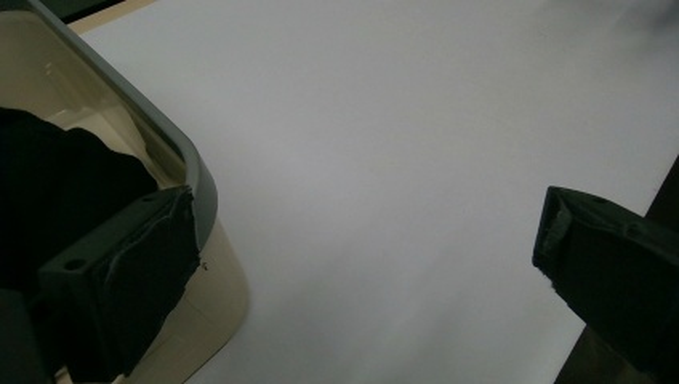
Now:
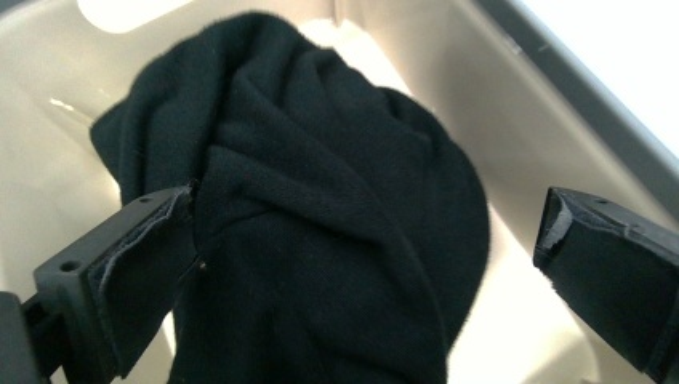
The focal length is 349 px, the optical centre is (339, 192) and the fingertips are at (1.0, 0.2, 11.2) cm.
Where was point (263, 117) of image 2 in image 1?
out of view
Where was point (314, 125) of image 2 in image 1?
out of view
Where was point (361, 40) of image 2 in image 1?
[94, 117]
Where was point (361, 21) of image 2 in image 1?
[93, 107]
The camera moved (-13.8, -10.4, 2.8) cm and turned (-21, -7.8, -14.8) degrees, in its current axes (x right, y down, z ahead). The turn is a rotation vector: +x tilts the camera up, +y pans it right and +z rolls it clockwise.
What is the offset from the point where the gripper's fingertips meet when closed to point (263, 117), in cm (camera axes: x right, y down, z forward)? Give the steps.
In image 1: out of view, so can't triangulate
Depth ≈ 12.3 cm
Right of the camera = (x - centre x) · depth / focal length = (263 - 339) · 12.3 / 349 = -2.7 cm
Down from the camera = (y - centre y) · depth / focal length = (117 - 192) · 12.3 / 349 = -2.6 cm
Offset = (right, down, depth) - fingertips = (-2.7, -2.6, 12.3) - (1.0, 0.2, 11.2) = (-3.7, -2.8, 1.1) cm
Between the fingers? no
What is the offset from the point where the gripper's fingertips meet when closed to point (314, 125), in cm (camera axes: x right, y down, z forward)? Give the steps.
In image 1: out of view, so can't triangulate
Depth ≈ 13.0 cm
Right of the camera = (x - centre x) · depth / focal length = (314 - 339) · 13.0 / 349 = -0.9 cm
Down from the camera = (y - centre y) · depth / focal length = (125 - 192) · 13.0 / 349 = -2.5 cm
Offset = (right, down, depth) - fingertips = (-0.9, -2.5, 13.0) - (1.0, 0.2, 11.2) = (-1.9, -2.7, 1.8) cm
Between the fingers? no
